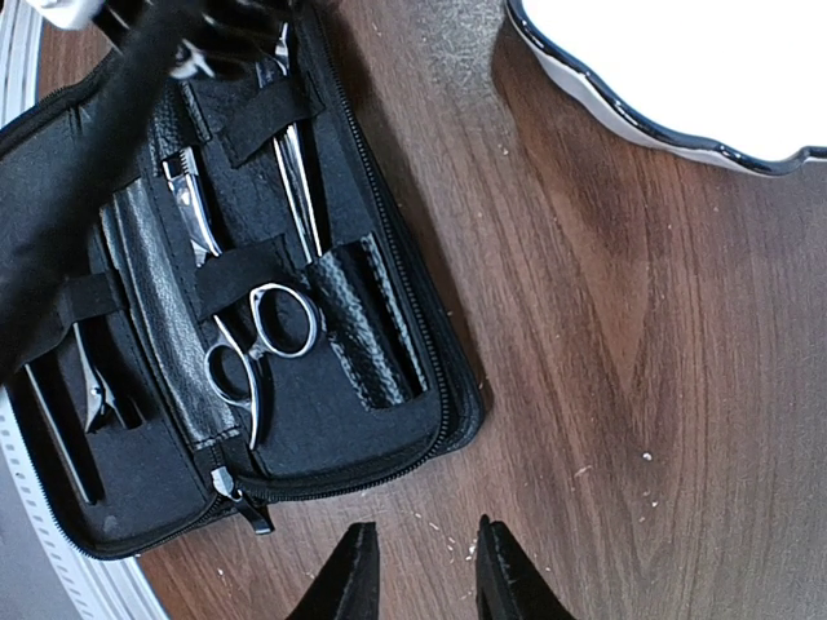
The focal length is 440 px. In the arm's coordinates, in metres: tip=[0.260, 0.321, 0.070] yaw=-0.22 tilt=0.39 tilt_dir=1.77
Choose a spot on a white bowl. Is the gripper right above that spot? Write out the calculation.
White bowl: pixel (672, 65)
Where the gripper would land: (452, 456)
Error right in the picture ≈ 0.063 m
Error up in the picture ≈ 0.114 m
Picture right, in the arm's axes = (cos(yaw), sin(yaw)) = (cos(-0.22), sin(-0.22)) = (0.976, -0.218)
Picture up, in the arm's axes = (-sin(yaw), cos(yaw)) = (0.218, 0.976)
Move = error right × picture right + error up × picture up = 0.063 × (0.976, -0.218) + 0.114 × (0.218, 0.976) = (0.086, 0.098) m
New position = tip + move = (0.260, 0.321) + (0.086, 0.098) = (0.346, 0.419) m
Distance to move = √(0.086² + 0.098²) = 0.130 m
Lined up (within 0.02 m)? 0.130 ≥ 0.02, so no
